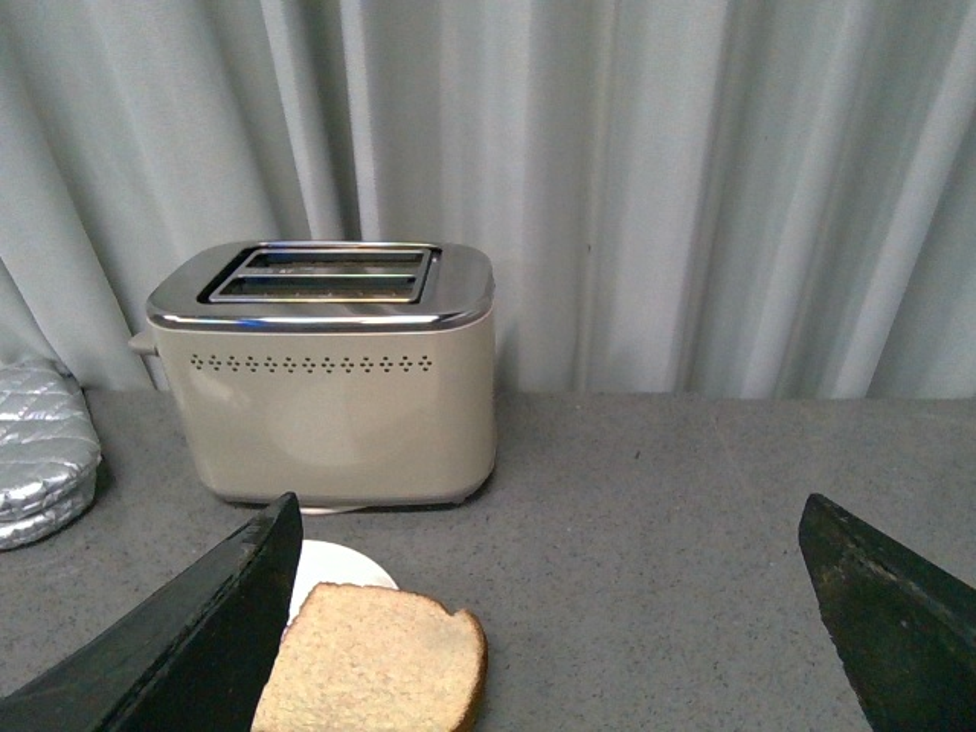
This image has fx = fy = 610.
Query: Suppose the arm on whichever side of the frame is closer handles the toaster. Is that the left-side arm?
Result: Yes
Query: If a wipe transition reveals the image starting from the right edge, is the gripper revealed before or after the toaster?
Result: Before
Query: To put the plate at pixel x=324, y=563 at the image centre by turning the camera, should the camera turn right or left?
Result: Left
